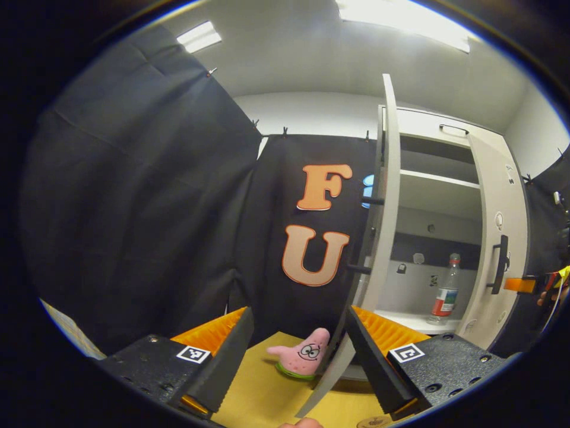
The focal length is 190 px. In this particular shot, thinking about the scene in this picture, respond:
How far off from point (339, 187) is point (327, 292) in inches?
24.14

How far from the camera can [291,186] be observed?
1.05 m

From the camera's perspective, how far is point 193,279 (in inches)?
27.63

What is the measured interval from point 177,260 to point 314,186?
0.77 meters

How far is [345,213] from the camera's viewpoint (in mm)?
907

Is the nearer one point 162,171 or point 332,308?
point 162,171

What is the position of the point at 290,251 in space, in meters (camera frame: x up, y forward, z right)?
(-0.224, 0.975, 0.025)

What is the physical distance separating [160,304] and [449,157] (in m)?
1.19

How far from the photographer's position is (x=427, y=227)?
0.62 metres

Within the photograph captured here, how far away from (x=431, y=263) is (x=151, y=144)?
1168 mm

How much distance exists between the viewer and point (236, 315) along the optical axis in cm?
12.5

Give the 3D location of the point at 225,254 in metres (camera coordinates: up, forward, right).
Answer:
(-0.222, 0.874, -0.290)

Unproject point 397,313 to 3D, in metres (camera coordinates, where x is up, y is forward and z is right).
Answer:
(-0.434, 0.537, 0.421)

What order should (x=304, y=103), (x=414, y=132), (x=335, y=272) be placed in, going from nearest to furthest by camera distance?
(x=414, y=132), (x=335, y=272), (x=304, y=103)

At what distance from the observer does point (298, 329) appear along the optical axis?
0.90m

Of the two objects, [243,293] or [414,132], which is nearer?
[414,132]

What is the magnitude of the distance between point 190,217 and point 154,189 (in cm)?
21.1

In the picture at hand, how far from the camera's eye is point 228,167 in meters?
0.90

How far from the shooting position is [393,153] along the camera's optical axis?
0.21m

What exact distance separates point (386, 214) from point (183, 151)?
71.3 cm

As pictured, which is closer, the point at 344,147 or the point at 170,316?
the point at 170,316

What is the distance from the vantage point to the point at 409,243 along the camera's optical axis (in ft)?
2.12

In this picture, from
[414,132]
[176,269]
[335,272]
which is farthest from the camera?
[335,272]
